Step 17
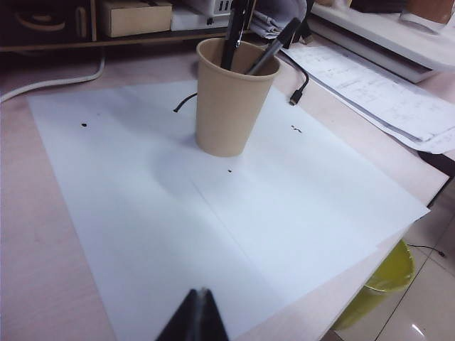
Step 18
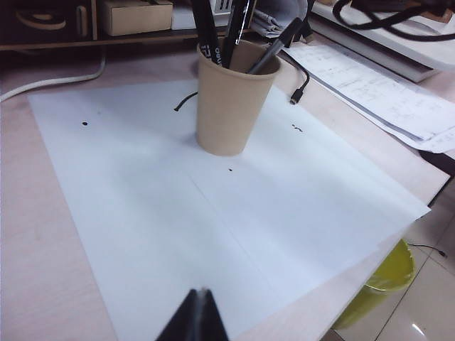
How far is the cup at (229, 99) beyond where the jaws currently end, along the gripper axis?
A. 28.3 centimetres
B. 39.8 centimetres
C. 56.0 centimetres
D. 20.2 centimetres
D.

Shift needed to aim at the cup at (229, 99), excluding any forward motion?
0.4 centimetres right, 0.1 centimetres up.

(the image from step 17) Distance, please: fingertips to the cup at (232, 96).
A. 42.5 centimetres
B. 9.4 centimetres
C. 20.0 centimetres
C.

